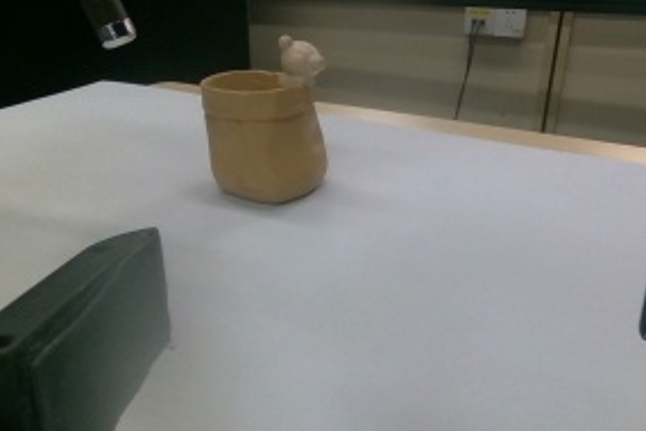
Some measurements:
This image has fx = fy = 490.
Can I get the width of the cup located at (266,137) (mm)? Number only. Answer: 74
The cup located at (266,137) or the wall socket located at (506,21), farther from camera? Answer: wall socket
